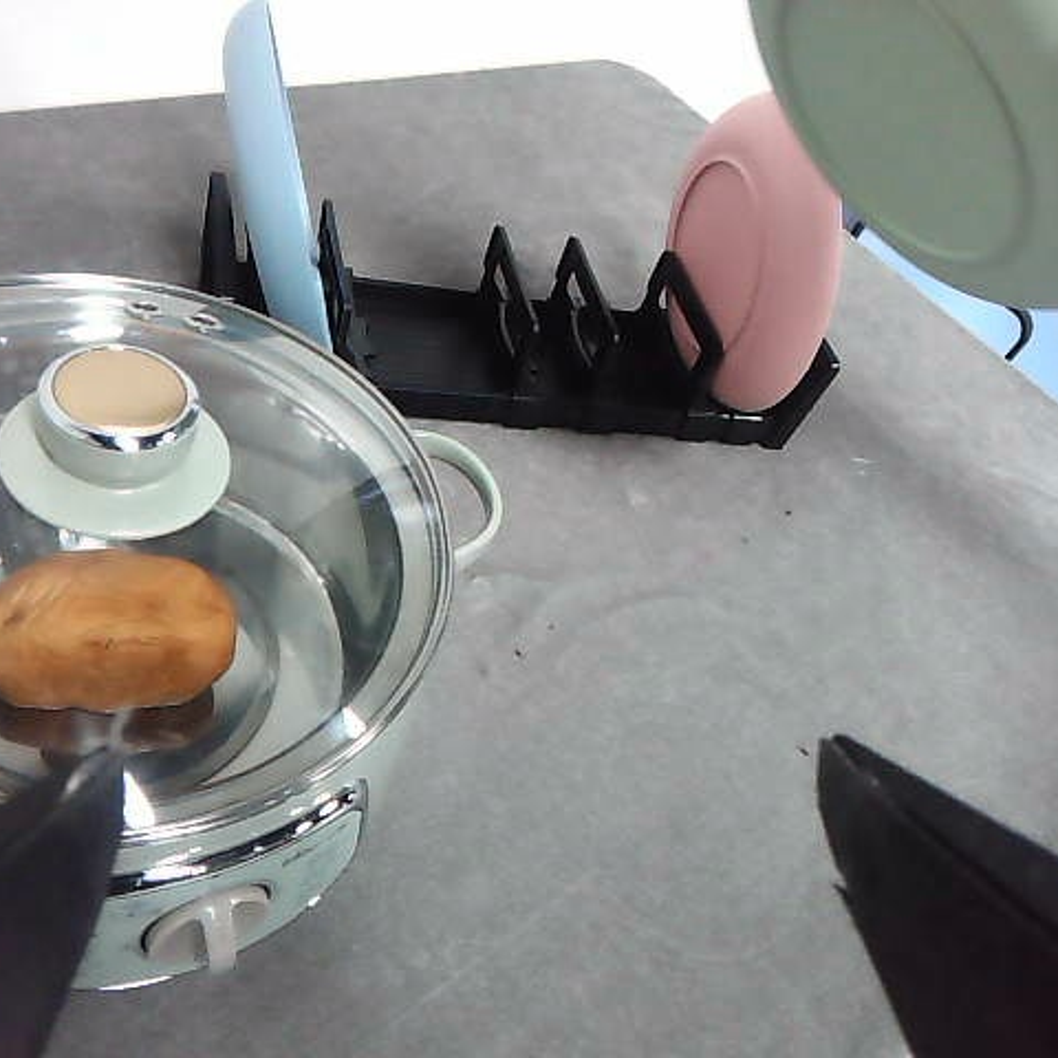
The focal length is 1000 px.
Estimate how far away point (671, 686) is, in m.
0.554
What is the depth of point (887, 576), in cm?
67.4
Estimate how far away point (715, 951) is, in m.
0.461
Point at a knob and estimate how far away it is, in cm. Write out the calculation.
Location: (201, 931)
Edges: (146, 949), (260, 921)
Size in the image = sqrt((260 - 146)^2 + (949 - 921)^2) = 117 px
True size: about 3.5 cm
Distance = focal length * true size / size in the image = 1000 * 3.5 / 117 = 29.9 cm
